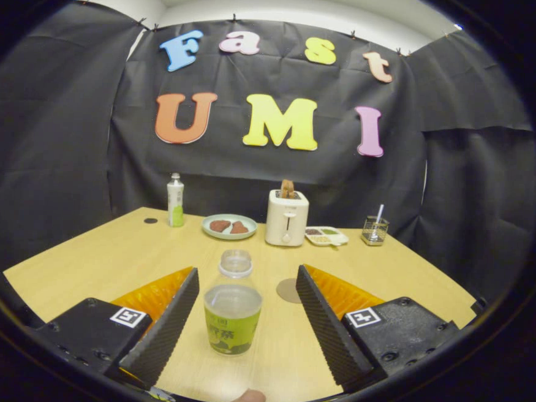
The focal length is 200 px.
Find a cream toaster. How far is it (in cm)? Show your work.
Pixel: (286, 209)
Endpoints: (267, 216), (306, 220)
Size in pixels = sqrt((306 - 267)^2 + (220 - 216)^2) = 39 px
Physical size ≈ 11.8 cm
Depth = focal length * physical size / size in pixels = 200 * 11.8 / 39 = 60.5 cm
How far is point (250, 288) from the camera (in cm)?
14.9
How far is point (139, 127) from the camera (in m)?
0.829
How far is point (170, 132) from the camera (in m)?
0.847
